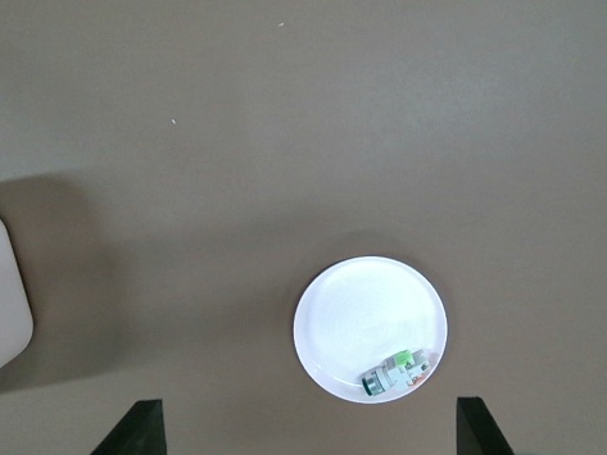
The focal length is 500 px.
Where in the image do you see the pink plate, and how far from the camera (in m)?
(359, 315), 0.605 m

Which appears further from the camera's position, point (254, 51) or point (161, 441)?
point (254, 51)

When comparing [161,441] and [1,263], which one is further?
[1,263]

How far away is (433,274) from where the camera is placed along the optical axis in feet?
1.95

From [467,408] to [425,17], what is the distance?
513mm

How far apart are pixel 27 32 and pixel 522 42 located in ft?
1.87

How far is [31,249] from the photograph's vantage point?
2.074ft

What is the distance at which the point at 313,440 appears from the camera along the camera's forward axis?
0.64 m

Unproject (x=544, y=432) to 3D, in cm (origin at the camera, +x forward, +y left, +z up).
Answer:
(61.2, -31.0, -26.4)

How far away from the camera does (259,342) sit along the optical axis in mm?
626

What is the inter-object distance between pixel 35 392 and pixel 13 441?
0.08 metres

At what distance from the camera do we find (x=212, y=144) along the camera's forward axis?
1.952 ft

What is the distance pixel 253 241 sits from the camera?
60.8 centimetres

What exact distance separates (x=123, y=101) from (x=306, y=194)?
0.782 feet

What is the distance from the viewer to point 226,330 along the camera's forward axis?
0.63 metres

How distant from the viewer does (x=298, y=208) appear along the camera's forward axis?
598mm

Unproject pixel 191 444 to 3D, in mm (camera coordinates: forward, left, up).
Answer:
(654, 144, -281)

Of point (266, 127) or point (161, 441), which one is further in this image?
point (266, 127)
